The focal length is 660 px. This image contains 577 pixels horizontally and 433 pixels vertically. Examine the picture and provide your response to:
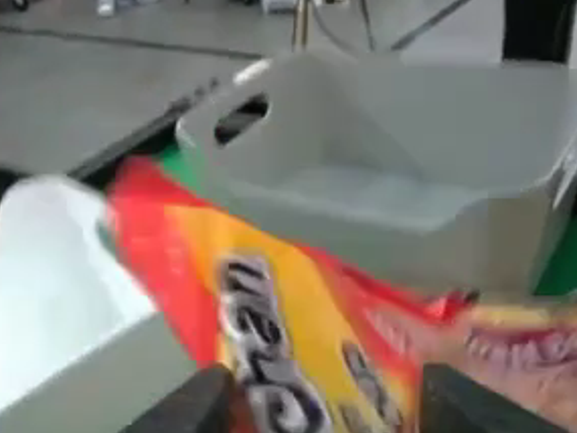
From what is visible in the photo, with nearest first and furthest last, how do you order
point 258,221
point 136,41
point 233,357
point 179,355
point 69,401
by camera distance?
1. point 233,357
2. point 69,401
3. point 179,355
4. point 258,221
5. point 136,41

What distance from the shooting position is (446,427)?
0.09 metres

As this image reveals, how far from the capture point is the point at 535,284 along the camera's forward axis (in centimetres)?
32.7

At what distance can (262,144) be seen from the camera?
0.42 m

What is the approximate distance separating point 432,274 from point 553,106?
139 millimetres

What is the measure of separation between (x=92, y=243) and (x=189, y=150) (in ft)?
0.24

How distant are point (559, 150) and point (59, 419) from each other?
0.30 m

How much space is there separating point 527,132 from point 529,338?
176mm

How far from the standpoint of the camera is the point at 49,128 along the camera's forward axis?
118.33 inches

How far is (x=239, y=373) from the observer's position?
4.29 inches

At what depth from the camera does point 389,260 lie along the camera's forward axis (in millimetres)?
308

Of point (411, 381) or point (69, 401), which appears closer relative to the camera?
point (411, 381)

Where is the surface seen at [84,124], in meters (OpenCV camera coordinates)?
(-0.936, -0.415, 3.010)

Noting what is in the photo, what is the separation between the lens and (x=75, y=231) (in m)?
0.31

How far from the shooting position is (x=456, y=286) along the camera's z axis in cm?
29.7

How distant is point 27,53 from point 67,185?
409.7 cm

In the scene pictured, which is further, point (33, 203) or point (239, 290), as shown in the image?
point (33, 203)

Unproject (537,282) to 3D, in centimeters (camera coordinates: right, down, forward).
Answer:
(12.6, 3.4, 33.5)

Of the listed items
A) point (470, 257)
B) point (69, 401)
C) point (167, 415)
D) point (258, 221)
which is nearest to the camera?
point (167, 415)

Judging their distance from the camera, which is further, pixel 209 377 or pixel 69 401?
pixel 69 401

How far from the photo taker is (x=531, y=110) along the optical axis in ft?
1.25

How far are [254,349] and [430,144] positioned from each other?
0.33 m

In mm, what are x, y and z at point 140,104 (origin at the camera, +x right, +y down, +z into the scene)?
(-701, -524, 3134)
